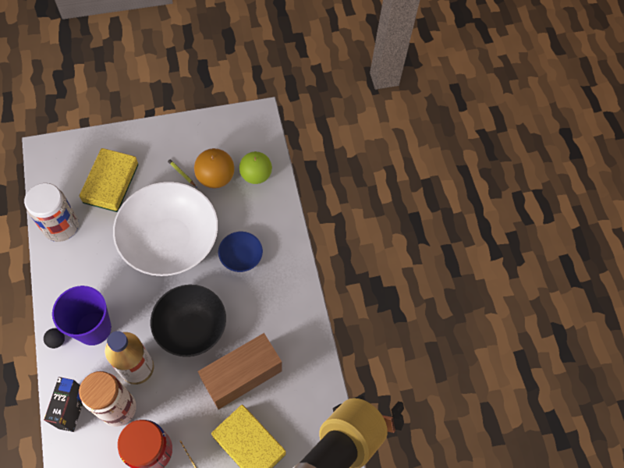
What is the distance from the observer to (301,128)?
8.441 feet

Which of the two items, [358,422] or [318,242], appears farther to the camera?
[318,242]

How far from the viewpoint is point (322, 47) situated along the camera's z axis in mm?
2730

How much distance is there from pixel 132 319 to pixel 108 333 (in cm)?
5.0

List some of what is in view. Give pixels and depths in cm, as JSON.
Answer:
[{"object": "ball", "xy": [54, 338], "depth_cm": 124.4}, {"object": "box", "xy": [64, 405], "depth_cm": 114.5}, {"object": "bowl", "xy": [188, 320], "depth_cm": 129.8}, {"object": "cup", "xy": [82, 315], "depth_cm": 128.7}]

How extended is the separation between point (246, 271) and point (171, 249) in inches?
6.10

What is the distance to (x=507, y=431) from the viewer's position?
2148 mm

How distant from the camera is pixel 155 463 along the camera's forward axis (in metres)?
1.123

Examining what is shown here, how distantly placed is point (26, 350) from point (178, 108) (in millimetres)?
988

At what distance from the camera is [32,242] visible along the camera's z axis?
135.5 cm

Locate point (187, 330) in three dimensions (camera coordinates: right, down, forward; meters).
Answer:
(-0.225, 0.174, 1.291)

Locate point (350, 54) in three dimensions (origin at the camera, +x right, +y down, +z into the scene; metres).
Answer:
(0.147, -0.687, 2.722)

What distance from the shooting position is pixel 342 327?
2265 mm

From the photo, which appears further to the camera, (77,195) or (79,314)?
(77,195)

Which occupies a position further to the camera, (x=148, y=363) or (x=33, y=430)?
(x=33, y=430)

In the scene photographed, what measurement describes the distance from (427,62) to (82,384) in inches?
79.24

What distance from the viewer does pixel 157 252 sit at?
4.437 feet

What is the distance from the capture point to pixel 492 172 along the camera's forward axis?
2.526 m
